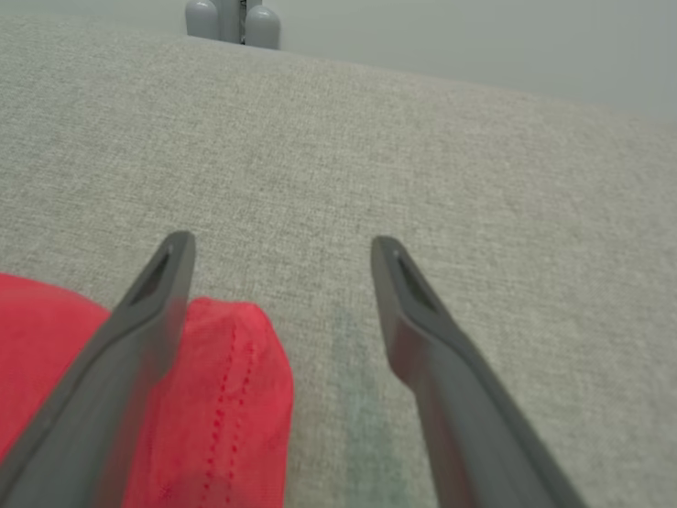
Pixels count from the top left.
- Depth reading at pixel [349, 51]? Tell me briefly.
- It's about 500mm away.
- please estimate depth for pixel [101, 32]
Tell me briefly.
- Roughly 205mm from the viewpoint.
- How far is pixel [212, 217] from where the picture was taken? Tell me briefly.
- Maybe 145mm.
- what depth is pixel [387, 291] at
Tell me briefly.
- It's about 95mm away.
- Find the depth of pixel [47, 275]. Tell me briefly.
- The camera is 121mm from pixel [47, 275].
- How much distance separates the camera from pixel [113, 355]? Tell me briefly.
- 69mm from the camera.
